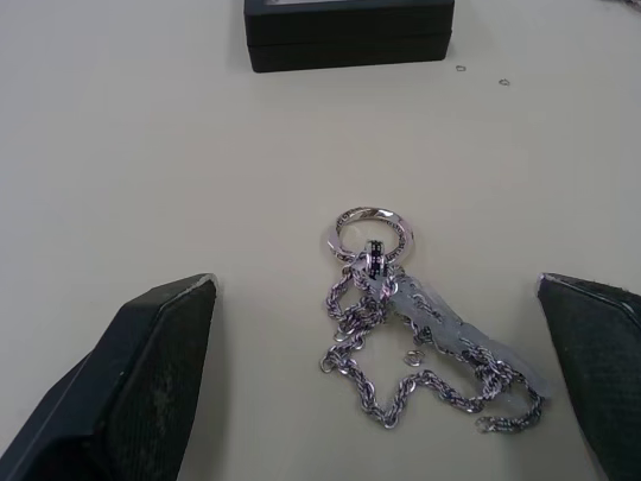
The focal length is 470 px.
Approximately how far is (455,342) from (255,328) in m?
0.04

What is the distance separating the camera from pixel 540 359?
0.320 feet

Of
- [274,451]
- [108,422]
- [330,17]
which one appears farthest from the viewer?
[330,17]

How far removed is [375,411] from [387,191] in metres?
0.06

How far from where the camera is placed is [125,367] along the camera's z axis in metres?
0.06

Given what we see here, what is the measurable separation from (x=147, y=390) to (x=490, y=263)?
0.08 m

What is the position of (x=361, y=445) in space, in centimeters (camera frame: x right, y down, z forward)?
(0.8, 3.9, 8.9)

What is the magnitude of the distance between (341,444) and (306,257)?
0.148 feet

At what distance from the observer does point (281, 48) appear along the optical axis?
159 millimetres

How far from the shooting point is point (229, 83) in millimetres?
166

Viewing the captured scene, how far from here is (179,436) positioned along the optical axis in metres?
0.08

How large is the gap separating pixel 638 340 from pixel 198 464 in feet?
0.25

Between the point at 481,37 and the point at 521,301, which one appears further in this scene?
the point at 481,37

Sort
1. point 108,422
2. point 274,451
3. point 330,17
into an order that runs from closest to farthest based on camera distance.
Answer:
point 108,422, point 274,451, point 330,17

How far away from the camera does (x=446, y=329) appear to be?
9.6 cm

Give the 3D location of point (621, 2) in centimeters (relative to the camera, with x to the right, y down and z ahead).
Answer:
(12.6, -9.9, 19.1)

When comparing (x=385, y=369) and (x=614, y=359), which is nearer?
(x=614, y=359)

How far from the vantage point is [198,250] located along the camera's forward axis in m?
0.12

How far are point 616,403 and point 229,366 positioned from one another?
0.234 ft

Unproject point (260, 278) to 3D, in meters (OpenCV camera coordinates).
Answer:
(-0.014, 0.009, 0.114)

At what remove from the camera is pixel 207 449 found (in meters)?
0.09

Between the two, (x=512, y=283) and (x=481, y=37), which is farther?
(x=481, y=37)

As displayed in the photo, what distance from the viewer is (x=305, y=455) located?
3.49 inches
